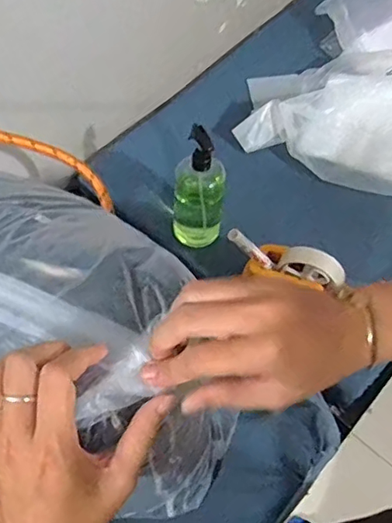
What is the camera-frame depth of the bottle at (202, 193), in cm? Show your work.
Edge pixels: (201, 124), (191, 248)
True size across the line of sight: about 17.7 cm
Size in the image = sqrt((201 - 191)^2 + (248 - 124)^2) = 124 px
Focal length: about 540 px
Depth = focal length * true size / size in the image = 540 * 17.7 / 124 = 77.1 cm
